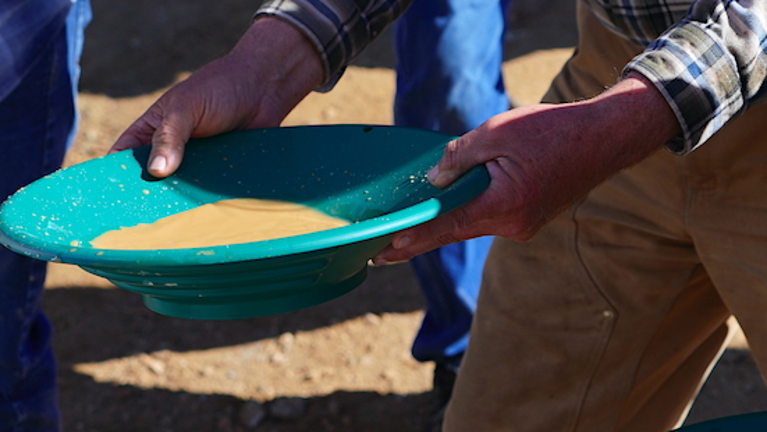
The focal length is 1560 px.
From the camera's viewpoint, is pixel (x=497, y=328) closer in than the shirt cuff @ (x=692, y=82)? No
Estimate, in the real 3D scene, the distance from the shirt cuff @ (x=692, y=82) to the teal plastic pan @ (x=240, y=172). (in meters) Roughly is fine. Approximately 0.4 m
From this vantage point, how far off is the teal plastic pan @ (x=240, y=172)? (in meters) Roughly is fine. Approximately 1.3 m
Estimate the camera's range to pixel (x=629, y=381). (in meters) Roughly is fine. Approximately 1.5 m
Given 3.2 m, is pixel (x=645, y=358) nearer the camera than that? Yes
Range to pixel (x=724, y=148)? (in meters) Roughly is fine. Approximately 1.3 m
